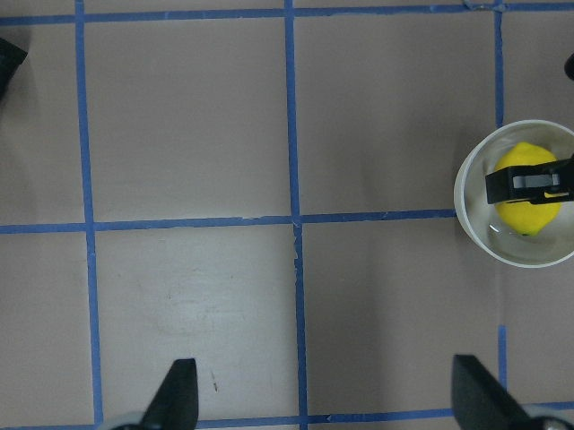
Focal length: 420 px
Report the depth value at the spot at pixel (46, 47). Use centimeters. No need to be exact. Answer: 47 cm
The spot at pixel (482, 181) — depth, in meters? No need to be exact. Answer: 0.49 m
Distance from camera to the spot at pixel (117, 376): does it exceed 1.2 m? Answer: no
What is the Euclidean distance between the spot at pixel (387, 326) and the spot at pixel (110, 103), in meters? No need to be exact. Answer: 0.42 m
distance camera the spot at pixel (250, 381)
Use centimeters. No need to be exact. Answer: 51 cm
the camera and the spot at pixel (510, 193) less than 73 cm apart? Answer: yes
